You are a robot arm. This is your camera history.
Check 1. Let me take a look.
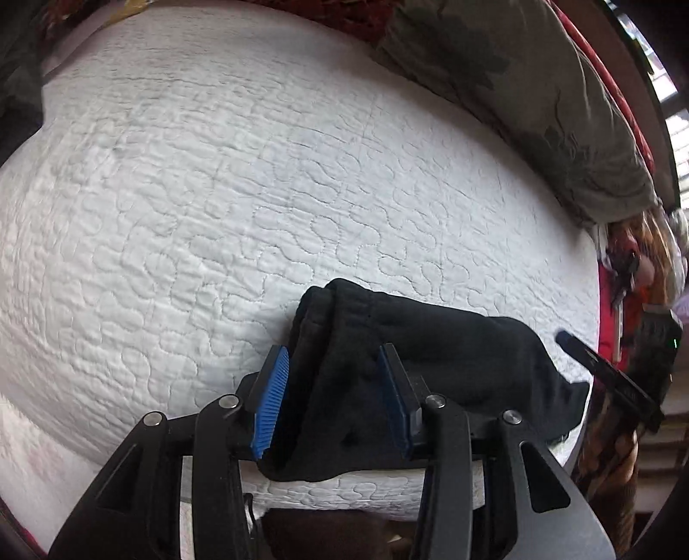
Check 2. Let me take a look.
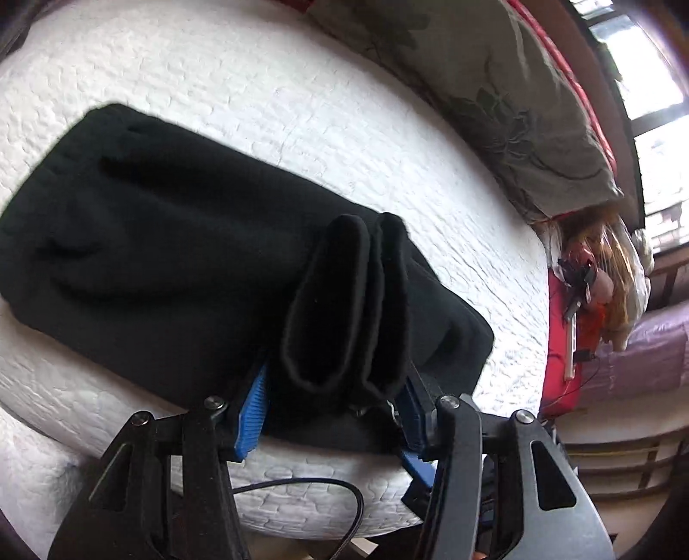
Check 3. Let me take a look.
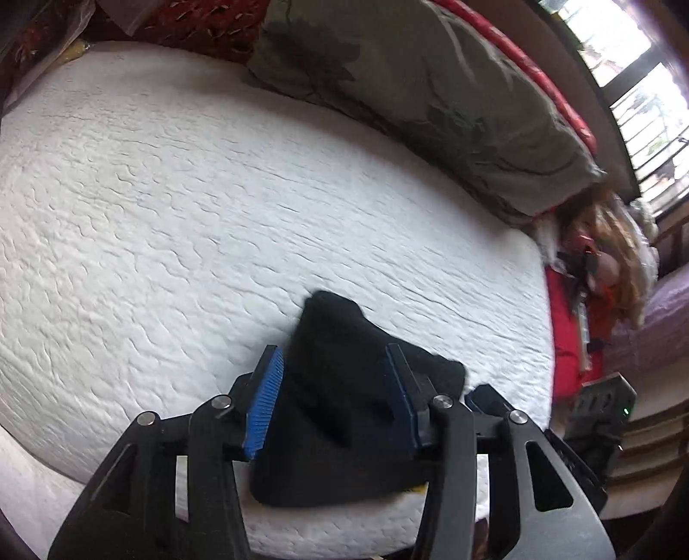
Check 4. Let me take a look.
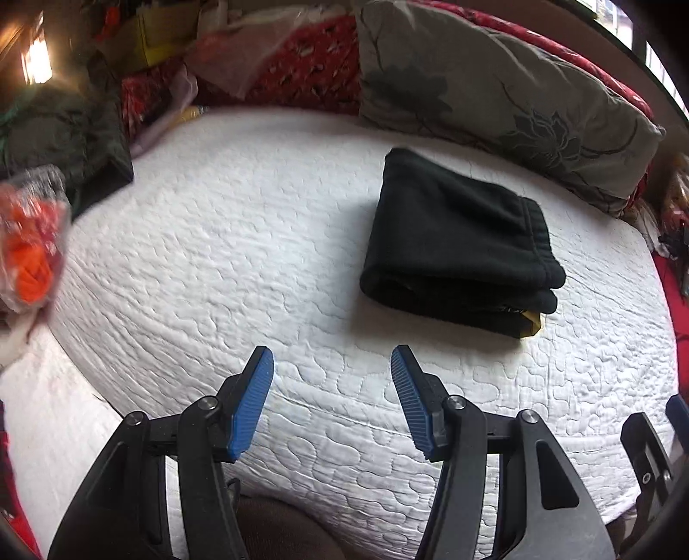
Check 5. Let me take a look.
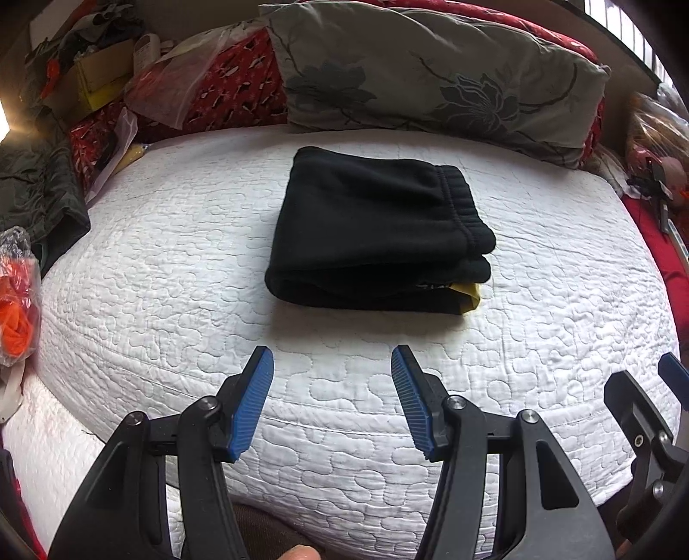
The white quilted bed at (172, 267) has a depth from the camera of 25 cm.
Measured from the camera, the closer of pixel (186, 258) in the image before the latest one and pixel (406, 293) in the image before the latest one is pixel (406, 293) in the image before the latest one.
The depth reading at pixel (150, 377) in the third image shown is 15 cm.
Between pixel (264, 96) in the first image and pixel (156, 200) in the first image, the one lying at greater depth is pixel (264, 96) in the first image.
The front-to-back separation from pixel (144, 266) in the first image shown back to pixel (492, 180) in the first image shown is 14 cm.
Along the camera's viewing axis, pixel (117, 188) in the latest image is 41 cm out.
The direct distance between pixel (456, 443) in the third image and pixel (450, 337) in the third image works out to 26 cm.
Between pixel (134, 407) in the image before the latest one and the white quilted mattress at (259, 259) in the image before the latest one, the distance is 19 cm.
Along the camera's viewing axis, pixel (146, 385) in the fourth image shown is 19 cm out.
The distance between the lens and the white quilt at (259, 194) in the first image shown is 17 cm.
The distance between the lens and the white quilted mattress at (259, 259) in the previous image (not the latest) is 24 cm.
